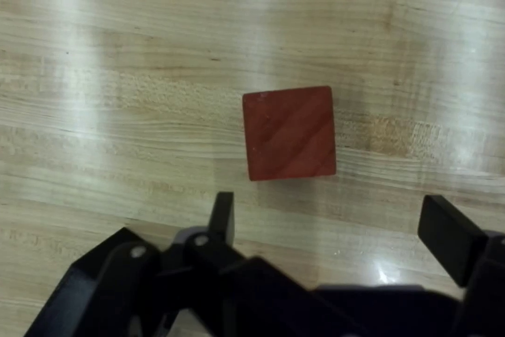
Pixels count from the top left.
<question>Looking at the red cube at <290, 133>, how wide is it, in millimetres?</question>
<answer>Around 48 millimetres.</answer>
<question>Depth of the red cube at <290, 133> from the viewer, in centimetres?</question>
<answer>Around 18.4 centimetres.</answer>
